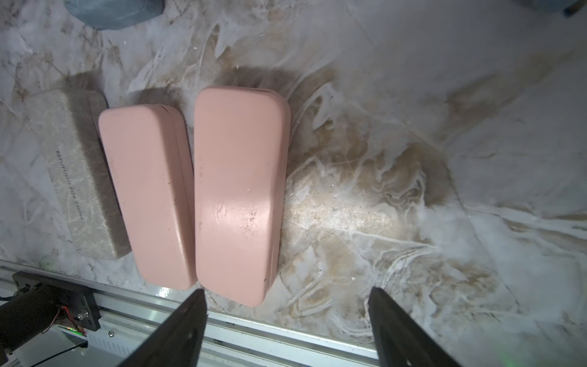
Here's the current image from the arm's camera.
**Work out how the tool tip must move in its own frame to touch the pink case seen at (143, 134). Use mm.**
The TCP reaches the pink case seen at (143, 134) after a tool-frame translation of 117 millimeters left, 47 millimeters up and 99 millimeters forward.

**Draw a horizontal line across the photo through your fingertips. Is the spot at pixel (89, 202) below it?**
No.

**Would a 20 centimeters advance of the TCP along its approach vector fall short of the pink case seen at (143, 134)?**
no

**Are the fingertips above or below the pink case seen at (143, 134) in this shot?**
The fingertips appear below the pink case seen at (143, 134) in the shot.

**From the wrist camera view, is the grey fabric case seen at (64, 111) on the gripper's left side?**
yes

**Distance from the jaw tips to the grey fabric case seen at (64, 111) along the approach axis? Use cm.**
The grey fabric case seen at (64, 111) is 12.2 centimeters ahead.

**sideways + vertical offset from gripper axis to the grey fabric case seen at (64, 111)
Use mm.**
To line the gripper up with the grey fabric case seen at (64, 111) in its own frame, it should move 198 millimeters left and 60 millimeters up.

